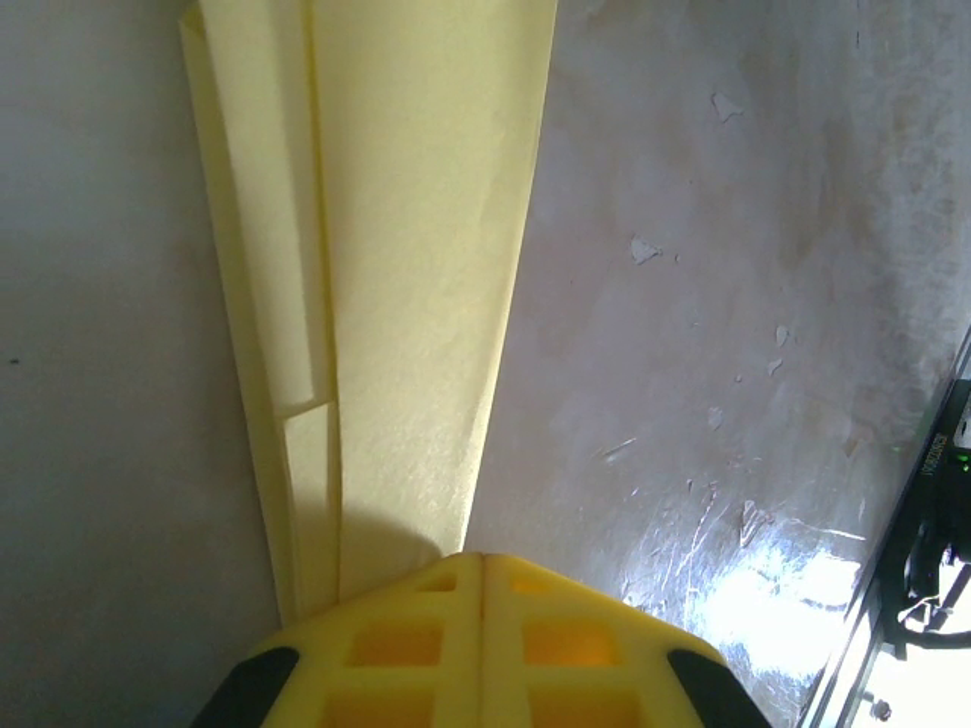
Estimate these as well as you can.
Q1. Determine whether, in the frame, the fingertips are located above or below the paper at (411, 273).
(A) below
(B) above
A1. A

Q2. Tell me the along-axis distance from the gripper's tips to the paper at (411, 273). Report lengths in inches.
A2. 0.3 in.

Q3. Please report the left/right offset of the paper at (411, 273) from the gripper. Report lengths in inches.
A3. 0.4 in to the left.

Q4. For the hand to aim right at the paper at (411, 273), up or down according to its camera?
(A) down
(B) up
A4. B

